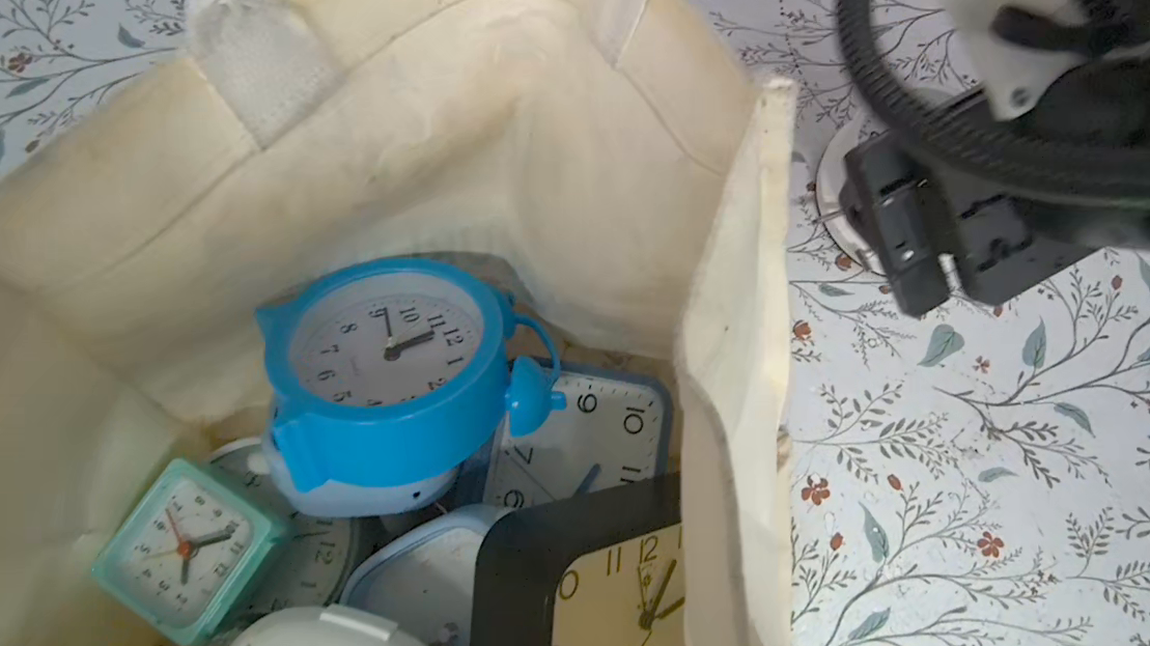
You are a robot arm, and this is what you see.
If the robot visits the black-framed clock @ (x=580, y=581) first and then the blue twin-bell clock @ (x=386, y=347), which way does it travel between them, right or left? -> left
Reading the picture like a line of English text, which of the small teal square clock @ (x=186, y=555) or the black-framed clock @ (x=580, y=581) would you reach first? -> the small teal square clock
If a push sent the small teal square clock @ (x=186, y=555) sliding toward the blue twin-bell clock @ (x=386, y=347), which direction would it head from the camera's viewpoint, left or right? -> right
